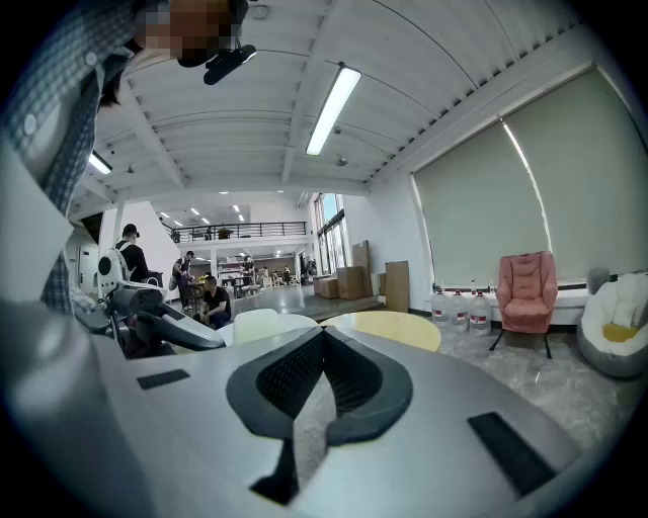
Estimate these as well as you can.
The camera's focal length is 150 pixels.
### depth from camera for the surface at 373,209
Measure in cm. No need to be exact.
327 centimeters

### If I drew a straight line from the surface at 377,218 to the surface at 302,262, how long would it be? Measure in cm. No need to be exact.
332 centimeters

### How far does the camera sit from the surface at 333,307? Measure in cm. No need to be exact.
275 centimeters

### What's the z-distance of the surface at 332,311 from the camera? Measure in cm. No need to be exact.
269 centimeters

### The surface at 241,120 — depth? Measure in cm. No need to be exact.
135 centimeters

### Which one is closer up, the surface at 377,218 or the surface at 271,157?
the surface at 271,157

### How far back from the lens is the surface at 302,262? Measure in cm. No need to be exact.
562 centimeters

